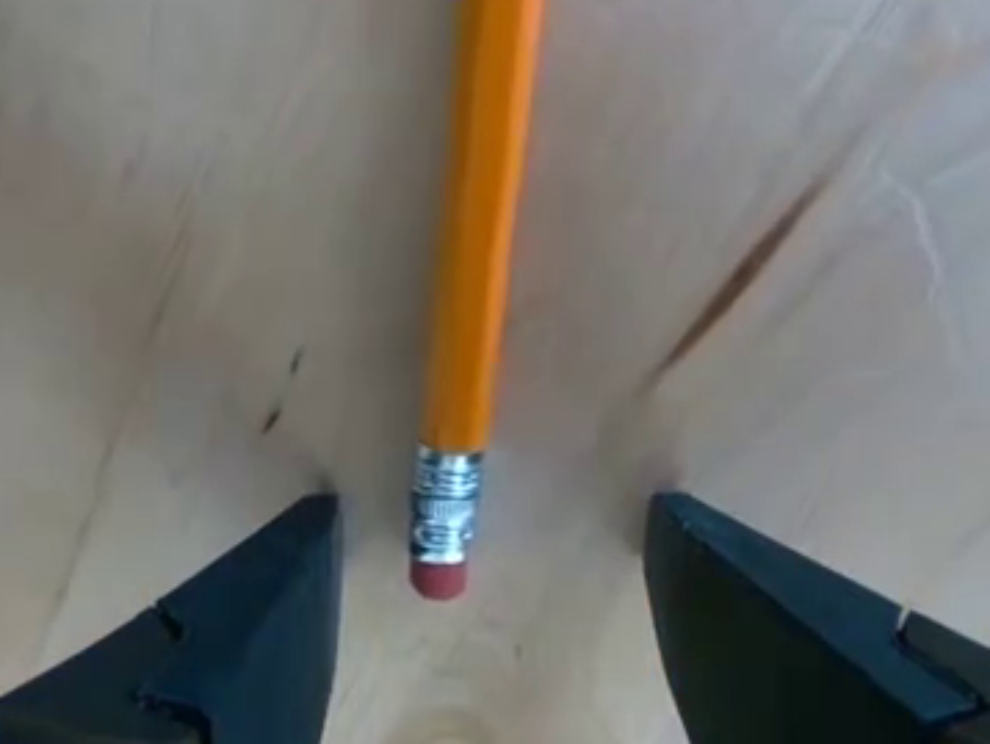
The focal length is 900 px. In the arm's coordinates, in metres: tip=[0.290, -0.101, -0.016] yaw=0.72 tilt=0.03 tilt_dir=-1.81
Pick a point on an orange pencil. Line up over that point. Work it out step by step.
Orange pencil: pixel (449, 493)
Spot straight below the gripper: (469, 532)
Gap right in the picture: about -0.003 m
Gap up in the picture: about 0.008 m
Picture right, in the arm's axes = (cos(yaw), sin(yaw)) = (cos(0.72), sin(0.72)) = (0.752, 0.659)
Picture up, in the arm's axes = (-sin(yaw), cos(yaw)) = (-0.659, 0.752)
Move = gap right * picture right + gap up * picture up = -0.003 * (0.752, 0.659) + 0.008 * (-0.659, 0.752) = (-0.008, 0.004) m
Target = tip + move = (0.290, -0.101) + (-0.008, 0.004) = (0.282, -0.097) m
Distance to move = sqrt((-0.008)^2 + 0.004^2) = 0.009 m
Already lined up (within 0.02 m)? 0.009 < 0.02, so yes
